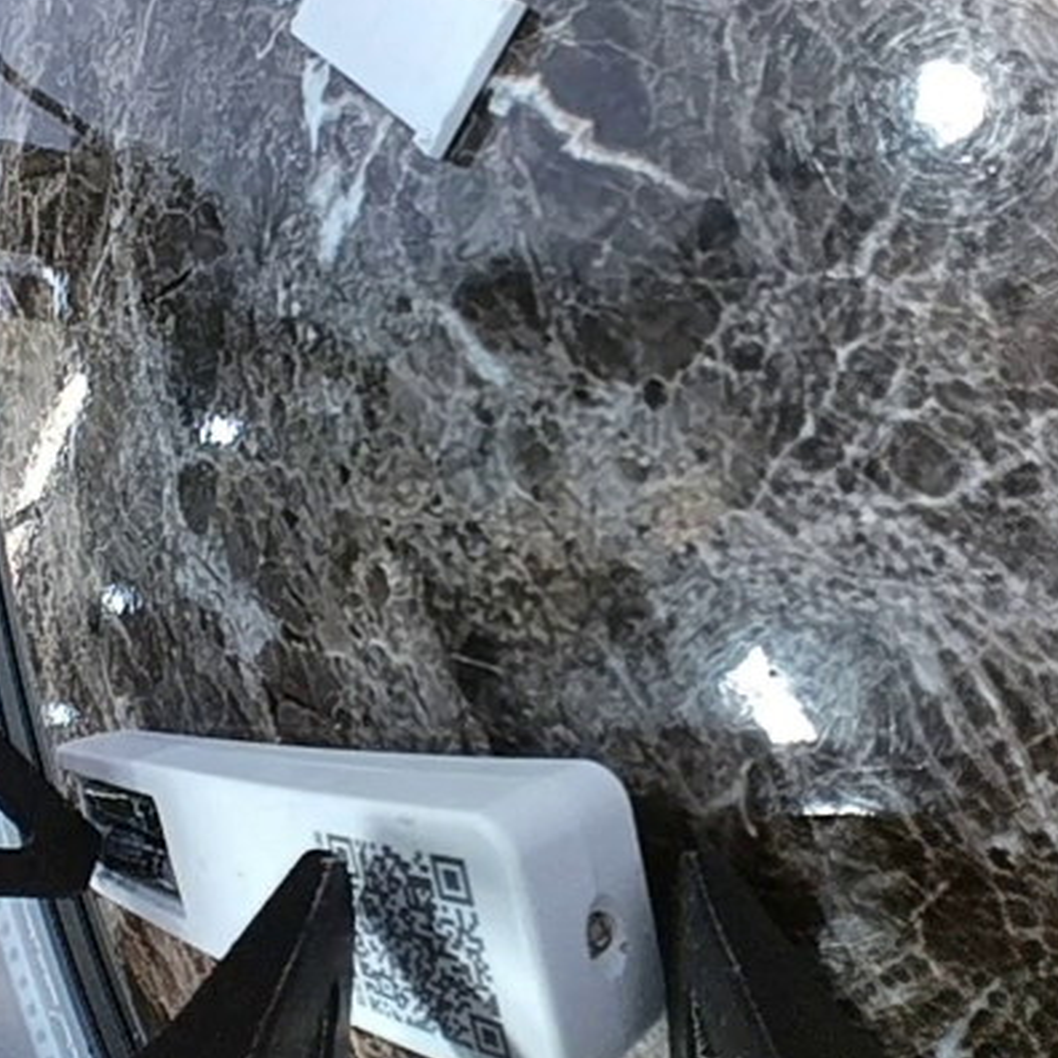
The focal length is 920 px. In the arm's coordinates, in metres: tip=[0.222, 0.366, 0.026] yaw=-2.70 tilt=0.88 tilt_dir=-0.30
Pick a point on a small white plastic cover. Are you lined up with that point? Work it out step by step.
Small white plastic cover: pixel (404, 28)
Spot straight below the gripper: (515, 894)
Gap right in the image ≈ -0.036 m
Gap up in the image ≈ 0.122 m
Image right, in the arm's axes = (cos(yaw), sin(yaw)) = (cos(-2.70), sin(-2.70)) = (-0.904, -0.427)
Image up, in the arm's axes = (-sin(yaw), cos(yaw)) = (0.427, -0.904)
Move = gap right × image right + gap up × image up = -0.036 × (-0.904, -0.427) + 0.122 × (0.427, -0.904) = (0.085, -0.095) m
Goal = tip + move = (0.222, 0.366) + (0.085, -0.095) = (0.307, 0.271) m
Length of the move = √(0.085² + (-0.095)²) = 0.127 m
Lined up (within 0.02 m)? 0.127 ≥ 0.02, so no
